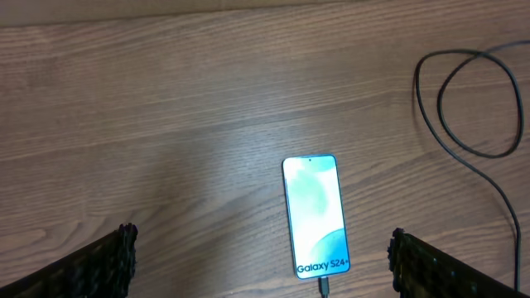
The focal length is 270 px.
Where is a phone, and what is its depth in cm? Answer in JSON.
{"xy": [319, 240], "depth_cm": 35.3}
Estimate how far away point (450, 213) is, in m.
0.398
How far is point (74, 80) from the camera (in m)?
0.339
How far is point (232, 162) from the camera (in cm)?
35.7
